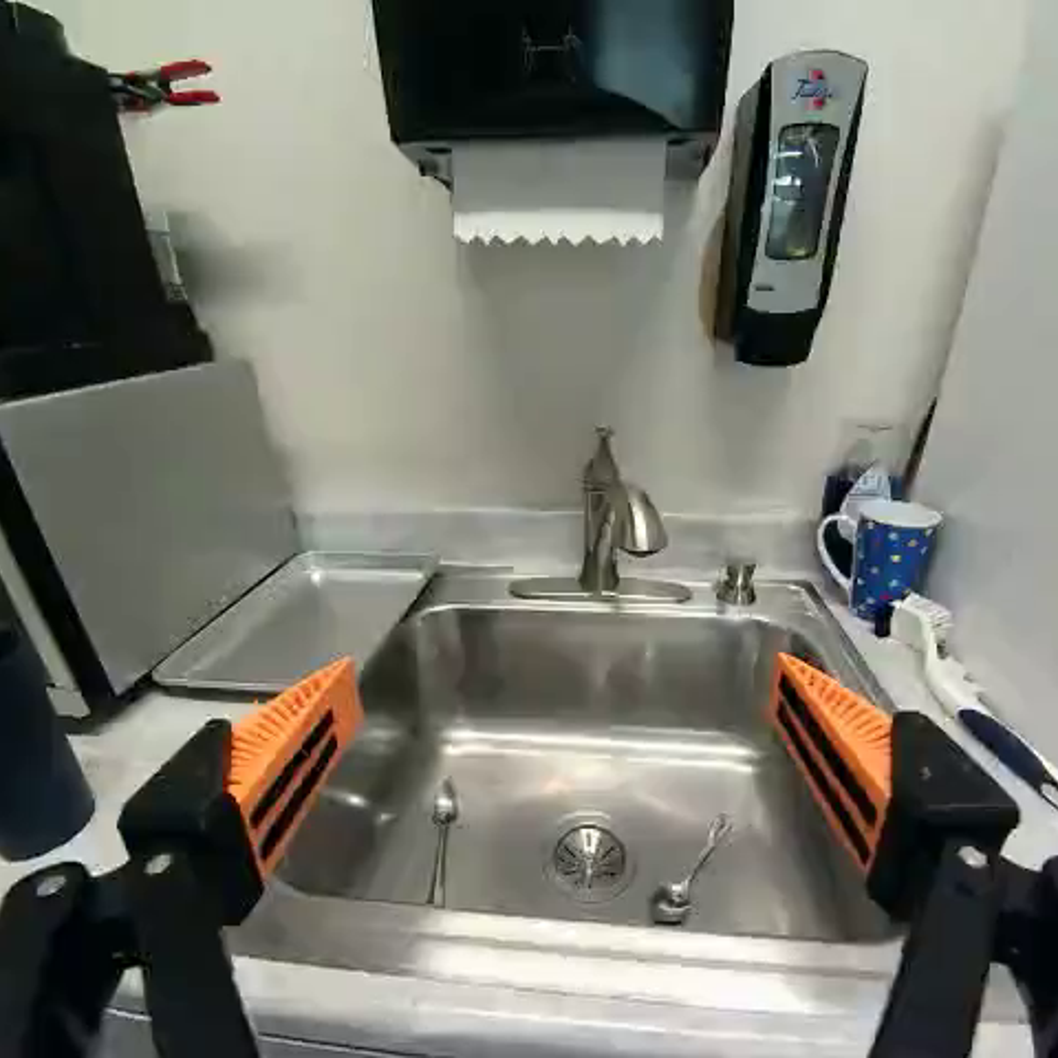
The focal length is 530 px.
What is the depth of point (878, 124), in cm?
58.8
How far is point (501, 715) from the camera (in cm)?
78.4
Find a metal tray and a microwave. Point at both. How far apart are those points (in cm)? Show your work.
Metal tray: at (331, 605), depth ≈ 75.1 cm
Microwave: at (91, 519), depth ≈ 49.8 cm
Difference in the image plane ≈ 16.3 cm
Depth difference = 75.1 - 49.8 = 25.3 cm
Straight-line distance = √(difference in the image plane² + depth difference²) = √(16.3² + 25.3²) = 30.1 cm
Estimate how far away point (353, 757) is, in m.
0.590
